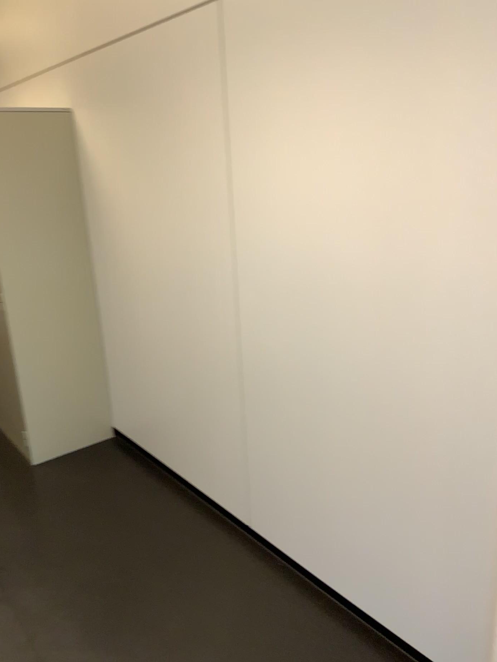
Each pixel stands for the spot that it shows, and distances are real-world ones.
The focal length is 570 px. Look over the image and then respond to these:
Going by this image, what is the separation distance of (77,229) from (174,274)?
2.98 feet

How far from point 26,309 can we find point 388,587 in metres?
2.24

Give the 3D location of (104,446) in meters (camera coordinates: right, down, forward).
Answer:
(-0.87, 0.70, 3.46)

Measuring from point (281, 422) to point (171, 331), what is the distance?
31.6 inches

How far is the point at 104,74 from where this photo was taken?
105 inches

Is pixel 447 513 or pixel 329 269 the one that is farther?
pixel 329 269

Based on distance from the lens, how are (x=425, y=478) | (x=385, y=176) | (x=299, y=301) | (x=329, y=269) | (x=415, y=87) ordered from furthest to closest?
(x=299, y=301) → (x=329, y=269) → (x=425, y=478) → (x=385, y=176) → (x=415, y=87)

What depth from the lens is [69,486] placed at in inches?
118

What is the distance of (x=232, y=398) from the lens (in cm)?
239

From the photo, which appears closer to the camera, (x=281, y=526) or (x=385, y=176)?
(x=385, y=176)

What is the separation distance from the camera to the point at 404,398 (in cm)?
166

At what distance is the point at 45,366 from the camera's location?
319 centimetres

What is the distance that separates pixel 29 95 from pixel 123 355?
1671mm

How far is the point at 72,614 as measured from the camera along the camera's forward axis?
2144mm

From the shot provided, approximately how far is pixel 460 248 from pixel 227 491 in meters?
1.65

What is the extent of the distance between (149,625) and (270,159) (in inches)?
67.3

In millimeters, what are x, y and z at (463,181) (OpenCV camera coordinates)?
(516, -360, 1362)

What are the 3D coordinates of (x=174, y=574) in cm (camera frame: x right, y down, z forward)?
(-30, 99, 232)

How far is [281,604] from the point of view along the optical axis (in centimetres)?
215

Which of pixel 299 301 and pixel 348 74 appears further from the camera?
pixel 299 301

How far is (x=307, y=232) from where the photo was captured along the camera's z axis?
182cm

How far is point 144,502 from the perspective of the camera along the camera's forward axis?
2.83 metres

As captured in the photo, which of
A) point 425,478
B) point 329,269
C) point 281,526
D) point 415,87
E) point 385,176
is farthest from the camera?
point 281,526
